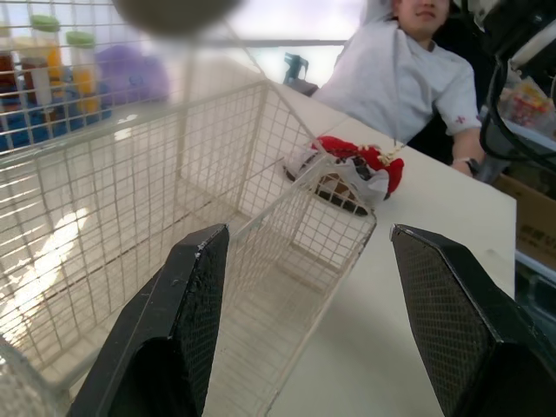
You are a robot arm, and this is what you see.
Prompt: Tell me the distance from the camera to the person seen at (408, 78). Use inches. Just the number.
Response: 41.0

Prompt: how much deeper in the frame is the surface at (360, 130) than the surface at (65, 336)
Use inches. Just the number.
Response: 19.7

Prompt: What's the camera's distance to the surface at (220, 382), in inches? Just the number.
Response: 10.5

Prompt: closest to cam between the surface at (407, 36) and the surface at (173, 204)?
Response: surface at (173, 204)

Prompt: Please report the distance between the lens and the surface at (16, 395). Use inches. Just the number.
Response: 5.9

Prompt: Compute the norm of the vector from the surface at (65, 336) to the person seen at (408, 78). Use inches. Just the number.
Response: 42.5

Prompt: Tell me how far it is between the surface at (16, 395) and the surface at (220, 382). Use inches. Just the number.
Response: 5.7

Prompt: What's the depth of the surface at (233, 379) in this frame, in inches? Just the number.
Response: 10.7

